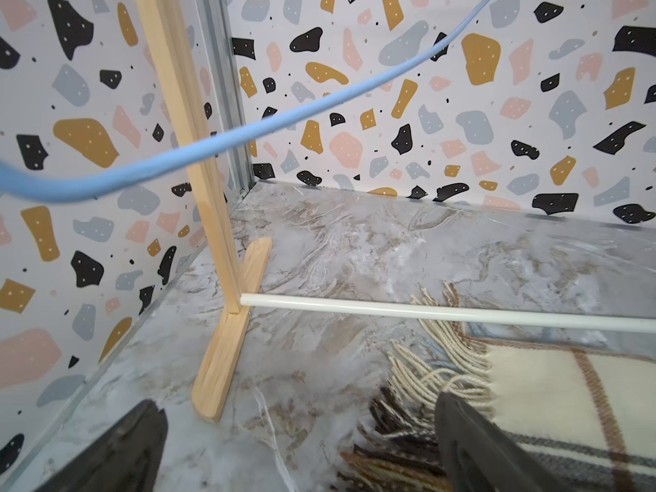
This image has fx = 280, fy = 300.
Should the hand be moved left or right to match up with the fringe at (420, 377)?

Right.

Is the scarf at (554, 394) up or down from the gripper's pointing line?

Down.

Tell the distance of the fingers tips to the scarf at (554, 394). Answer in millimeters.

224 mm.

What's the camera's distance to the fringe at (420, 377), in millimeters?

251 mm.

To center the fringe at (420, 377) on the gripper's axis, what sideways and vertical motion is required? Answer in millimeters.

108 mm right, 119 mm down.

